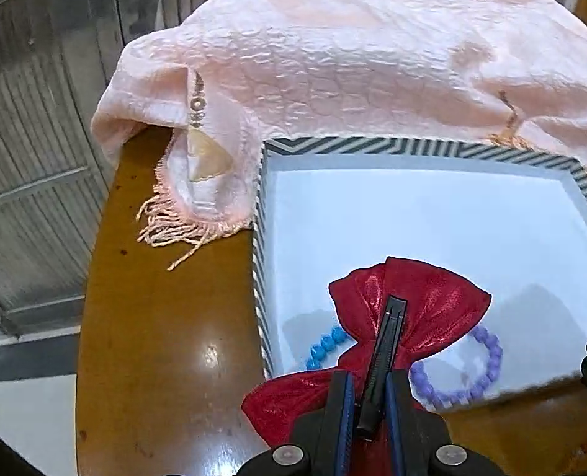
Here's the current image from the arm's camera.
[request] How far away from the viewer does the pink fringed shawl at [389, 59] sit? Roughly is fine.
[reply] 0.31 m
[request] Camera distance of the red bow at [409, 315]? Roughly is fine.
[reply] 0.14 m
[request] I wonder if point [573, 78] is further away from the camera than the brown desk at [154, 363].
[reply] yep
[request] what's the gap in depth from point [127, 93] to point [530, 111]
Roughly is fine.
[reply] 0.08 m
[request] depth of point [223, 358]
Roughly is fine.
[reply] 0.24 m
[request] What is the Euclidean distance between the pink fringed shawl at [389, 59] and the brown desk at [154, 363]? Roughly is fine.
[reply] 0.31 m
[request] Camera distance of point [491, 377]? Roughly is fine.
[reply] 0.22 m
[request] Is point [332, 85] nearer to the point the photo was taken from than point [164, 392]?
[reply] nope
